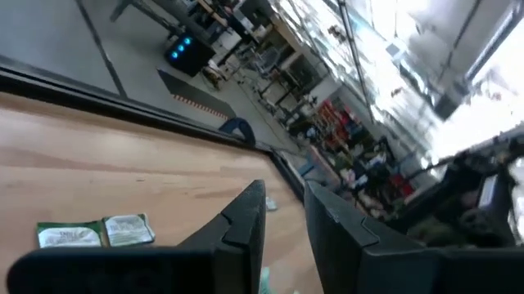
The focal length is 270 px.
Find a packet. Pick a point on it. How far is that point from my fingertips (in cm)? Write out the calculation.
Where the fingertips would meet: at (288, 195), depth ≈ 11.0 cm
Packet: at (128, 229), depth ≈ 26.8 cm
Ahead = object depth - fingertip depth = 26.8 - 11.0 = 15.8 cm
Right of the fingertips ≈ -14.8 cm
Down from the fingertips ≈ 6.2 cm
Straight-line distance = √(ahead² + right² + down²) = √(15.8² + (-14.8)² + 6.2²) = 22.5 cm
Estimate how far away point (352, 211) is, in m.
0.079
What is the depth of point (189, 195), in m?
0.389
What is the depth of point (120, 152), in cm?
33.9
